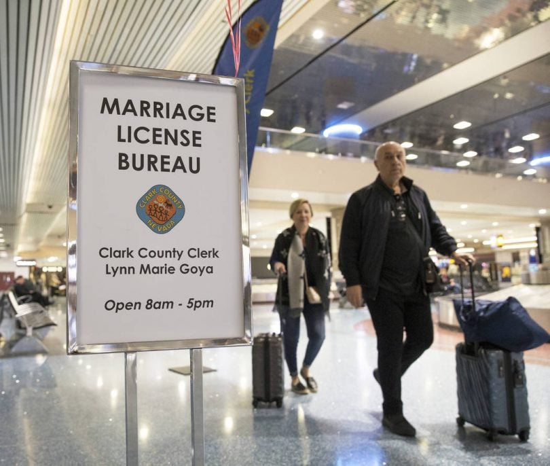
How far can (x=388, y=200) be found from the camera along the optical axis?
300cm

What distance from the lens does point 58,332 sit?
32.0 feet

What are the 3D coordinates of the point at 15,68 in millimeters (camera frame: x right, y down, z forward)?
(-3604, -2285, 6949)

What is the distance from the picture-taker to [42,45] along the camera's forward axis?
6211 millimetres

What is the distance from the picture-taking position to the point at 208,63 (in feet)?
24.4

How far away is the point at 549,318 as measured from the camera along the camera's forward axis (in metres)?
6.20

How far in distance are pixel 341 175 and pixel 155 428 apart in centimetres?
1272

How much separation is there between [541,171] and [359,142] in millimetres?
7725

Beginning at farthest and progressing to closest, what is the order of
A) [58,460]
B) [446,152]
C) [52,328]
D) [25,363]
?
1. [446,152]
2. [52,328]
3. [25,363]
4. [58,460]

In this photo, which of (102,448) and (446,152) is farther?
(446,152)

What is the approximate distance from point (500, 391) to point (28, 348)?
22.3 ft

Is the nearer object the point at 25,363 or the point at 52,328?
the point at 25,363

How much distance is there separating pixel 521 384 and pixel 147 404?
2.47 meters

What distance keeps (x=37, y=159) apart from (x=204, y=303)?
12.2 meters

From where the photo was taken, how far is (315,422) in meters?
3.03

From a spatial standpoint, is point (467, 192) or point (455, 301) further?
point (467, 192)

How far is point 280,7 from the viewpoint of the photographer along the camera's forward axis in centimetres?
355

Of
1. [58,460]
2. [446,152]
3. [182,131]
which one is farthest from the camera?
[446,152]

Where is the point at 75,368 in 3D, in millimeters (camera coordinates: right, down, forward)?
(-2151, 1457, 5387)

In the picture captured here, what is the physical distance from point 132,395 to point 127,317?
0.22 meters

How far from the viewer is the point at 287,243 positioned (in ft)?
13.4

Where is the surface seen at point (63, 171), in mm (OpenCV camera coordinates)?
(-5500, -1598, 13023)

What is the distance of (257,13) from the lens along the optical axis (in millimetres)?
3740
